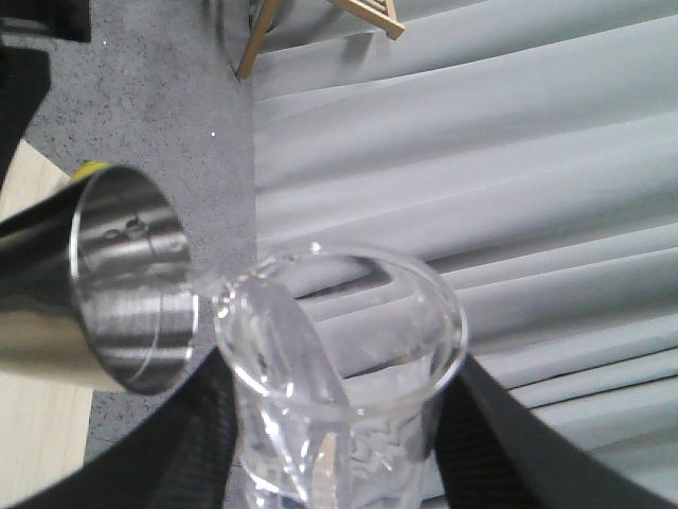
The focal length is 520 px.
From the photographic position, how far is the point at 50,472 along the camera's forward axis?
0.293 metres

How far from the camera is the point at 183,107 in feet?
2.005

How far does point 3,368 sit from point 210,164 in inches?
22.48

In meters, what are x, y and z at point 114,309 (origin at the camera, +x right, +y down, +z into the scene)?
(-0.049, 0.014, 0.112)

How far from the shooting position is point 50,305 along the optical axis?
3.33 inches

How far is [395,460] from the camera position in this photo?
10.0 centimetres

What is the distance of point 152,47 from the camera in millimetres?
566

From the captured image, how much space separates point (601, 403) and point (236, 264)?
1.452 ft

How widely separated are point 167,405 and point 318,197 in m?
0.702

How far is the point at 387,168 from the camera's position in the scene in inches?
31.25

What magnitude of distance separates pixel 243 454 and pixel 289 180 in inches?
28.12

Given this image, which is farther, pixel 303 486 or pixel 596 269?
pixel 596 269

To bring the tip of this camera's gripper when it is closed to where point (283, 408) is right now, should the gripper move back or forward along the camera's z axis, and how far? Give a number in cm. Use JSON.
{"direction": "back", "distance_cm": 2.8}

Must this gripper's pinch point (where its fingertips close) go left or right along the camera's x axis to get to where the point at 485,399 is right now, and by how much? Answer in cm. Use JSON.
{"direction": "right", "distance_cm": 2.4}

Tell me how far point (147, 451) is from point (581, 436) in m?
0.552

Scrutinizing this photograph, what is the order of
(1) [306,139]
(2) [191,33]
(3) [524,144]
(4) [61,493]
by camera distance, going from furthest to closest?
(1) [306,139] → (3) [524,144] → (2) [191,33] → (4) [61,493]

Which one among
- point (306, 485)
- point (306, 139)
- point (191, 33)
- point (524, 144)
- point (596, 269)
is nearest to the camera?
point (306, 485)

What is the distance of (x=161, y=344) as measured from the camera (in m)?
0.119

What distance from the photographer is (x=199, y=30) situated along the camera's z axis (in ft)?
2.343

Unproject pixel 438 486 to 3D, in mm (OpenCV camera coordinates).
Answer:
(101, 259, 558)

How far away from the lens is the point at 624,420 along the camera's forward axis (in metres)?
0.519

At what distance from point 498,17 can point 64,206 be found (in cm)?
82.2

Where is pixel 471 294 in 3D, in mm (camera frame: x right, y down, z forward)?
(152, 60, 612)

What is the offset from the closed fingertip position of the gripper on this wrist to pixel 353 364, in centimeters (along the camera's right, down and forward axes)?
(0.2, -0.2, 1.0)

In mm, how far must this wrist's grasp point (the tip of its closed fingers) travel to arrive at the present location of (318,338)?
12

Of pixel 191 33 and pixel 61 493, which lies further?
pixel 191 33

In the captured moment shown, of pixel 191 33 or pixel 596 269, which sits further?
pixel 191 33
